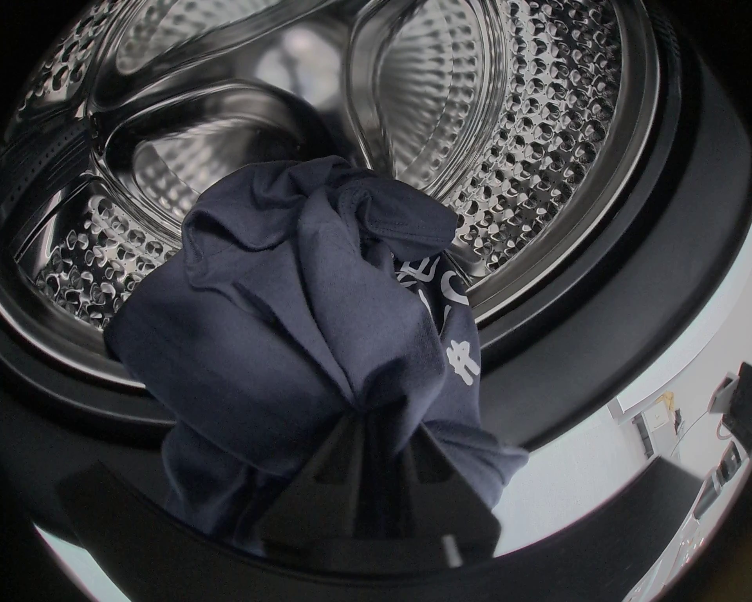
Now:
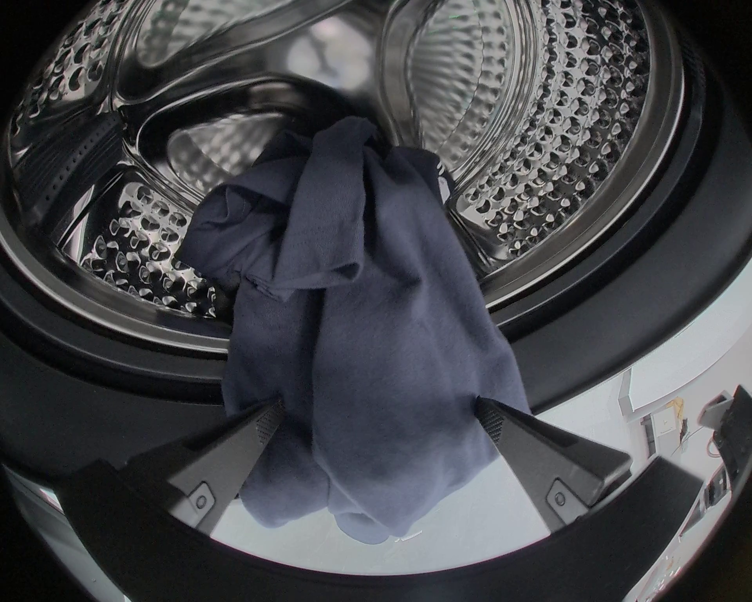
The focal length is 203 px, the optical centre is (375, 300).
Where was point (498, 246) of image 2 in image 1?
[474, 264]
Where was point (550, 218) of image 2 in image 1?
[526, 227]
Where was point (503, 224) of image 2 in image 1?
[478, 238]
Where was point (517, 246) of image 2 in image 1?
[495, 259]
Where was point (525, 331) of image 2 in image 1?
[518, 349]
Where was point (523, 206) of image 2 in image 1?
[498, 218]
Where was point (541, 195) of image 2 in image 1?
[517, 205]
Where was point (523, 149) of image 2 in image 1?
[495, 160]
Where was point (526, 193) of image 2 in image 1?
[500, 204]
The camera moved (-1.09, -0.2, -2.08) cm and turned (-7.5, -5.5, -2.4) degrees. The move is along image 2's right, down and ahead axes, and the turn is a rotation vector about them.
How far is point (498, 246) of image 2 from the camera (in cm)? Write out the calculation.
In image 1: (474, 264)
Lens distortion: too large to triangulate
Depth by eye ~ 25.3 cm
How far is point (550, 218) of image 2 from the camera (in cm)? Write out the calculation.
In image 1: (526, 227)
Lens distortion: too large to triangulate
Depth by eye ~ 18.6 cm
